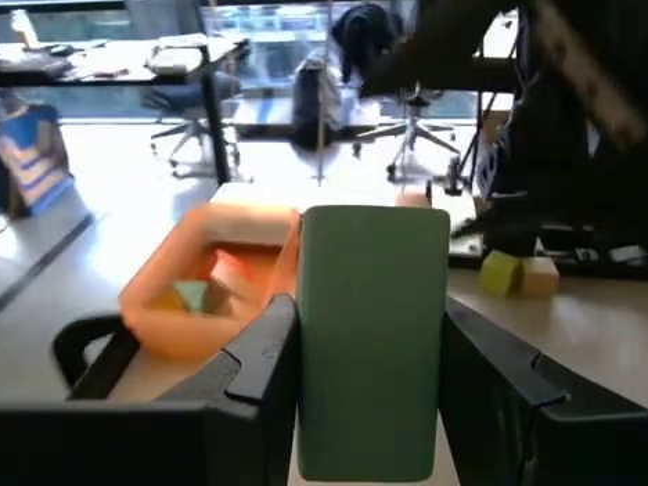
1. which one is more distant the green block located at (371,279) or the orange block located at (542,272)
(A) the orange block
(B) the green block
A
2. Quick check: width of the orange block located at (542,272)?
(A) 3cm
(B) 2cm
A
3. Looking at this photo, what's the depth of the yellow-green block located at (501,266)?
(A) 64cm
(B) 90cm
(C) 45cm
C
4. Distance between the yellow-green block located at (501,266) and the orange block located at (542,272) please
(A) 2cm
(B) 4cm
B
